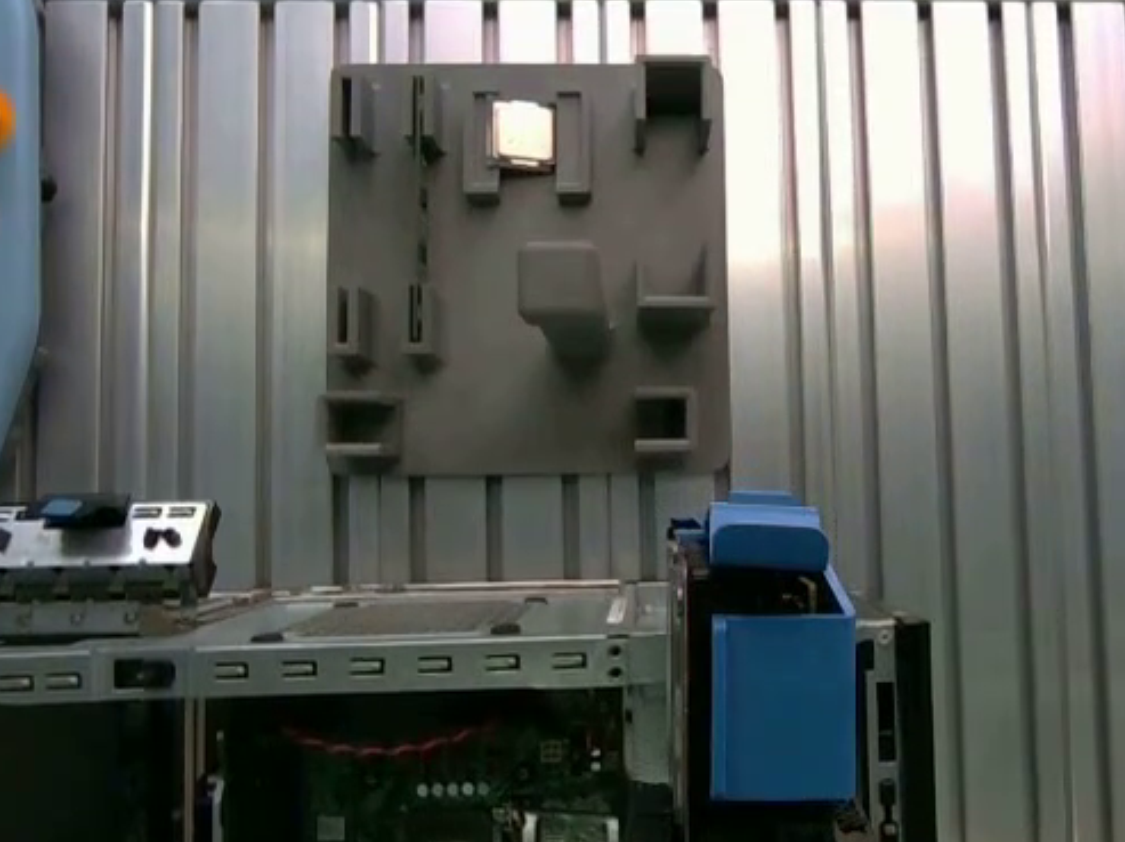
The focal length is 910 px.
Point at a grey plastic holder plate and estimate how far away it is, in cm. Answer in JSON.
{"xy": [525, 311], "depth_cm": 33.0}
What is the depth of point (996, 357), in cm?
48.3
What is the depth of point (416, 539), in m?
0.46
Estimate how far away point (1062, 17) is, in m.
0.51
